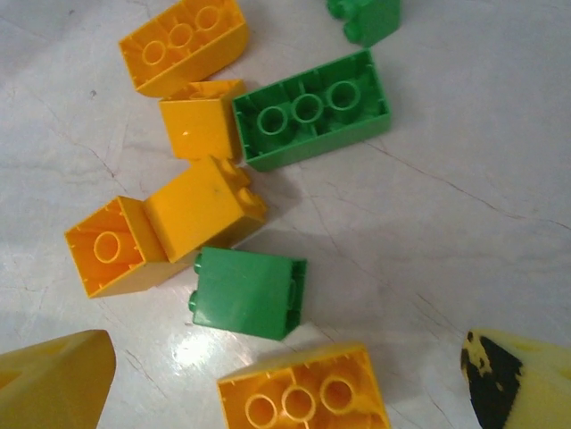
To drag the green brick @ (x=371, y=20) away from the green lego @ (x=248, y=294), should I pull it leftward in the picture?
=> No.
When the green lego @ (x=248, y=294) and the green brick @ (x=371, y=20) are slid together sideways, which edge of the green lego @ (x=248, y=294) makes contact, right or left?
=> Right.
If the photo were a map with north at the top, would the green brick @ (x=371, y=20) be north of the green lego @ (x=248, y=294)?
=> Yes.
